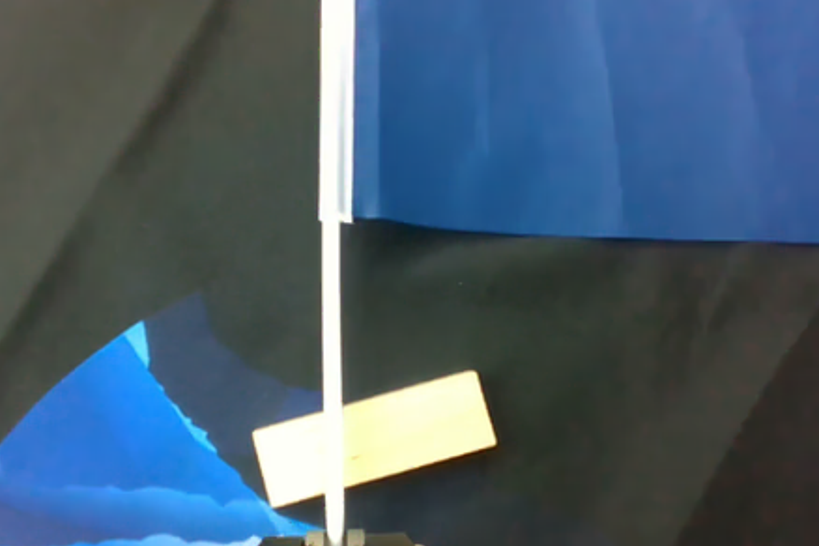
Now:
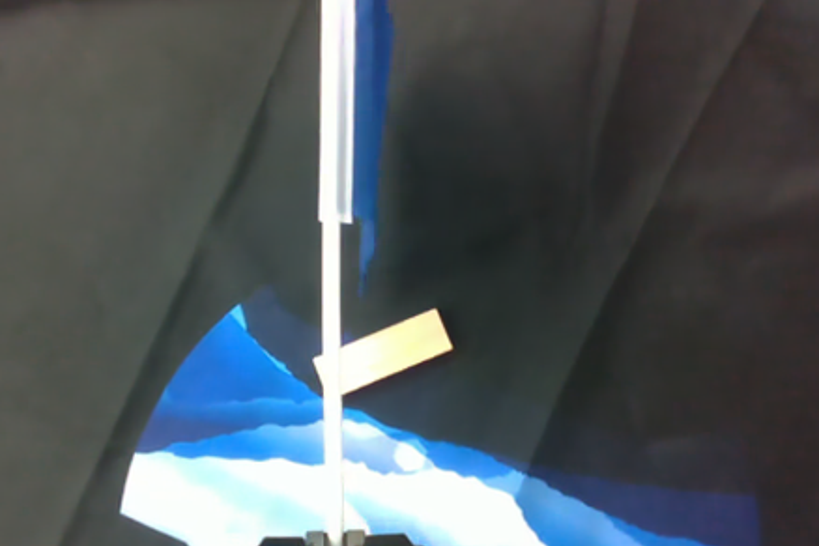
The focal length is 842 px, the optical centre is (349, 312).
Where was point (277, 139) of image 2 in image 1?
[243, 51]
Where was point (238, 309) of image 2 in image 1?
[138, 330]
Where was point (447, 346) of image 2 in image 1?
[489, 440]
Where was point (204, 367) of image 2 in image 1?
[67, 422]
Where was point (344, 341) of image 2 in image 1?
[313, 406]
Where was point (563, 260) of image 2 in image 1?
[702, 315]
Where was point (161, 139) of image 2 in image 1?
[47, 26]
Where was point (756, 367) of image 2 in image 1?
out of view
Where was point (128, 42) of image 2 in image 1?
out of view
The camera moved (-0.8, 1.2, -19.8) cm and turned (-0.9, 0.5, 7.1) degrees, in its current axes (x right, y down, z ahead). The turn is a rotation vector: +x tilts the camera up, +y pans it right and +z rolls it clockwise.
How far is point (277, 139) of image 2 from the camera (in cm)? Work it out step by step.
Match in image 1: (243, 51)
Lens distortion: small
Without the rotation = (243, 51) rotated by (0.9, -0.5, -7.1) degrees = (203, 52)
Disparity in y = 52 - 139 = -87 px
Pixels from centre = 52 - 312 = -260 px
Depth = (focal length * move down - pixels from centre * move ahead) / disparity = (842 * 1.2 - (-260) * (-19.8)) / (-87) = (1010.4 - 5148) / (-87) = -4137.6 / (-87) = 47.6 cm
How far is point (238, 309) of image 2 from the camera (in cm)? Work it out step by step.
Match in image 1: (138, 330)
Lens distortion: small
Without the rotation = (138, 330) rotated by (0.9, -0.5, -7.1) degrees = (133, 343)
Disparity in x = 133 - 238 = -105 px
Pixels from centre = 133 - 349 = -216 px
Depth = (focal length * move right - pixels from centre * move ahead) / disparity = (842 * (-0.8) - (-216) * (-19.8)) / (-105) = (-673.6 - 4276.8) / (-105) = -4950.4 / (-105) = 47.1 cm
